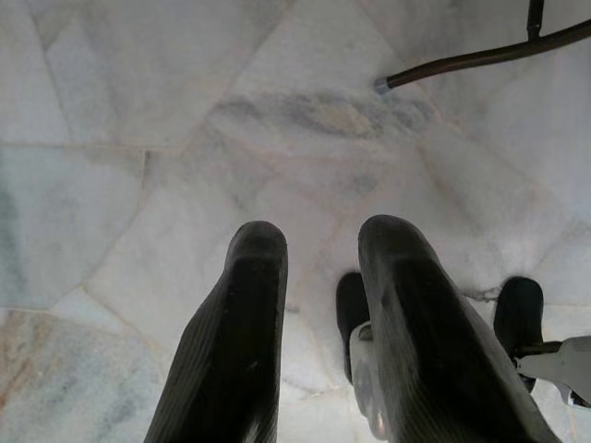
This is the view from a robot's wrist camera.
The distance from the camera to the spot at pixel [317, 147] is 0.68 metres.
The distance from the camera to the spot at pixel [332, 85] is 0.68 metres.
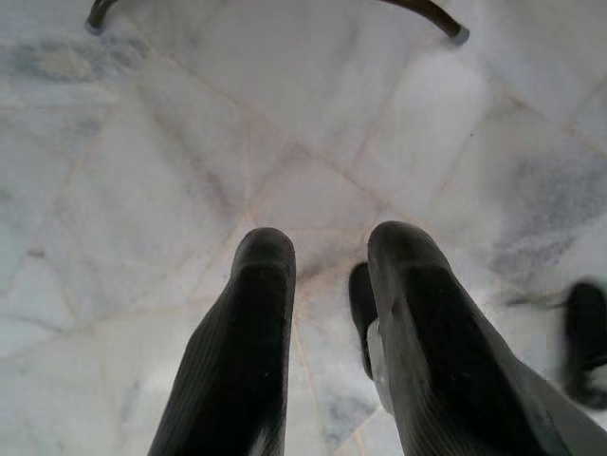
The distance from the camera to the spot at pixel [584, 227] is 0.61 metres.
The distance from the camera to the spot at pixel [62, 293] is 0.70 metres.
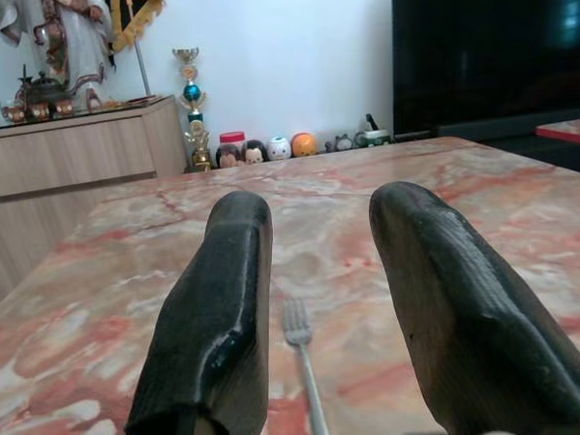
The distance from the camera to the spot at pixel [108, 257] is 0.56 metres.
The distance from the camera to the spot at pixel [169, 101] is 1.42 metres.
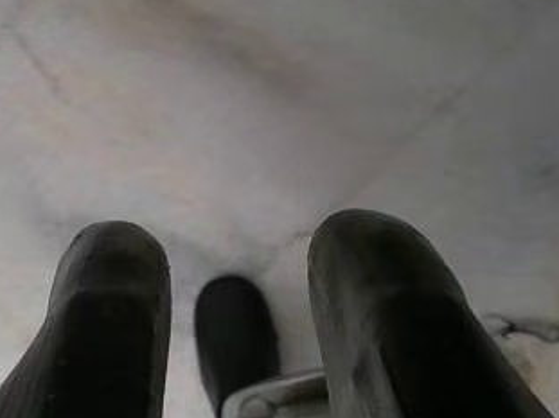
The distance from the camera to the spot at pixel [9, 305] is 0.64 metres.
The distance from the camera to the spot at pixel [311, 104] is 0.66 metres.
